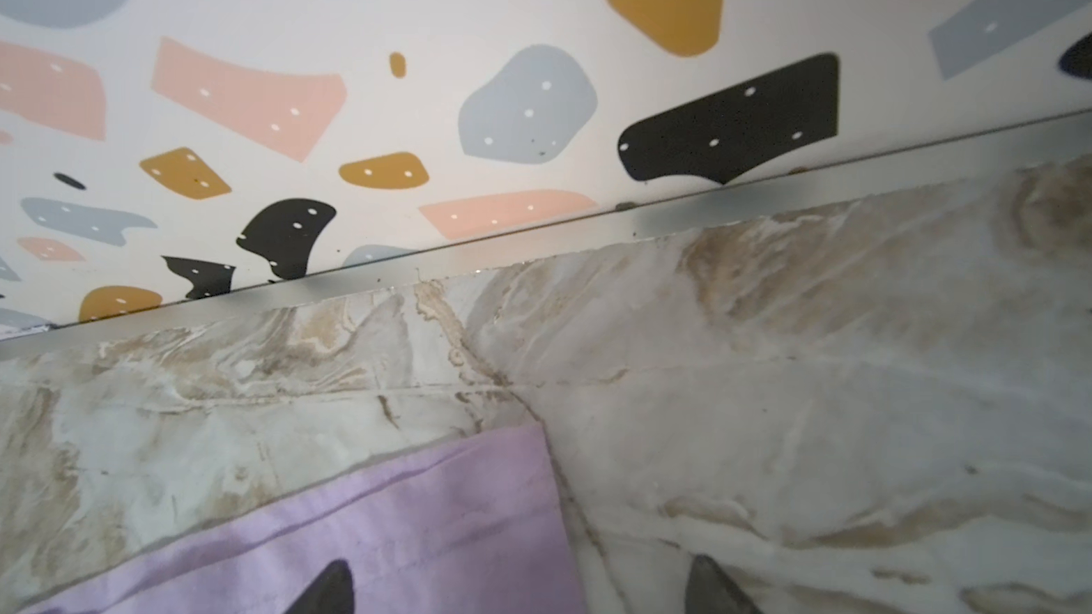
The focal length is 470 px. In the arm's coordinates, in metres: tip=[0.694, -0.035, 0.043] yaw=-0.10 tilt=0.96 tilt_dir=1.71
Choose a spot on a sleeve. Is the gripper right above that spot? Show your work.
Sleeve: at (368, 553)
Spot straight below the gripper: (535, 579)
Error right in the image: about -0.045 m
Error up in the image: about 0.006 m
Image right, in the arm's axes = (cos(yaw), sin(yaw)) = (cos(-0.10), sin(-0.10)) = (0.995, -0.100)
Image up, in the arm's axes = (-sin(yaw), cos(yaw)) = (0.100, 0.995)
Move = error right * image right + error up * image up = -0.045 * (0.995, -0.100) + 0.006 * (0.100, 0.995) = (-0.044, 0.010) m
Goal = tip + move = (0.694, -0.035) + (-0.044, 0.010) = (0.650, -0.025) m
Distance to move = sqrt((-0.044)^2 + 0.010^2) = 0.045 m
Lined up (within 0.02 m)? 0.045 >= 0.02, so no
